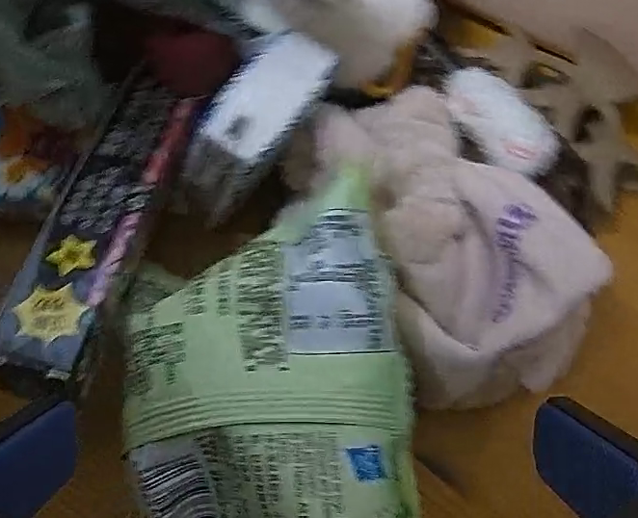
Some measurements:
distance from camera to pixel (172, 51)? The camera is 21.6 cm from pixel (172, 51).
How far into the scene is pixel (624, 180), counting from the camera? I'd estimate 28.3 cm.
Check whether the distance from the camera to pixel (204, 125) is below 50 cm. yes
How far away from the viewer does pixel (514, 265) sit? Depth: 21.1 cm.
